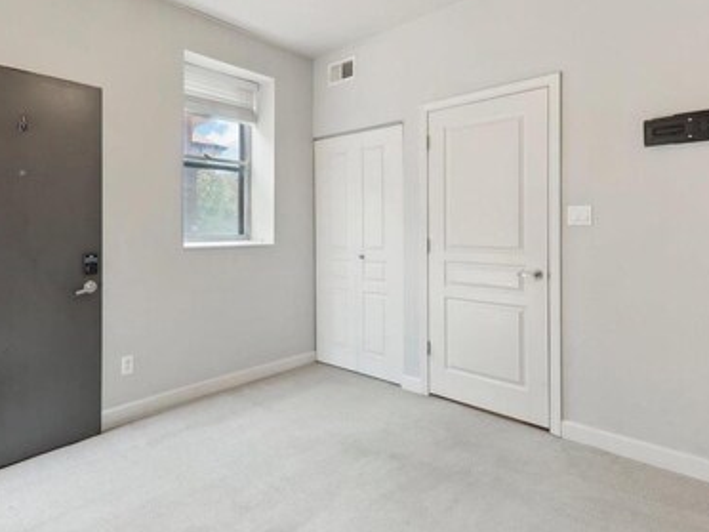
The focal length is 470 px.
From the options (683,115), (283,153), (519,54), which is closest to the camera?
(683,115)

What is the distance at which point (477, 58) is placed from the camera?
333cm

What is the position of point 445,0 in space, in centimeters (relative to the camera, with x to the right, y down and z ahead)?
(61, -188, 332)

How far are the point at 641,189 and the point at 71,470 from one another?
341cm

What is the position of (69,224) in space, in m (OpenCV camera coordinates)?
(-1.68, -0.24, 2.53)

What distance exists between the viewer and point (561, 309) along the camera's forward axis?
3148mm

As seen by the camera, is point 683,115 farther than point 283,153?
No

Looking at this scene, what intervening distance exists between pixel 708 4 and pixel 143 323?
3625 millimetres

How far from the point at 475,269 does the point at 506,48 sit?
1.49 m

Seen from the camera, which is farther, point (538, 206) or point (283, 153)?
point (283, 153)

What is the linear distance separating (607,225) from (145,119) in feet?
9.55

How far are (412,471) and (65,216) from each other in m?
2.37

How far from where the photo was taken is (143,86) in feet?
9.51

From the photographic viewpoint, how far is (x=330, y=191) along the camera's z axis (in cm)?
428

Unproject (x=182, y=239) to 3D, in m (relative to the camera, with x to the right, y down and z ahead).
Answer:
(-1.26, -0.20, 3.25)

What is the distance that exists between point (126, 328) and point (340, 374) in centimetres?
190

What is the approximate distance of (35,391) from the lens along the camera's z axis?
7.98 feet

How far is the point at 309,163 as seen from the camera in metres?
4.35

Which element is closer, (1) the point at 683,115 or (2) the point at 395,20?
(1) the point at 683,115

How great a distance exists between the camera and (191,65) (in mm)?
3396

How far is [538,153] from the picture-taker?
3.14 m

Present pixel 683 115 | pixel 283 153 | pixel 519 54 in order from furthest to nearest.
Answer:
pixel 283 153, pixel 519 54, pixel 683 115

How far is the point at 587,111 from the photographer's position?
296cm
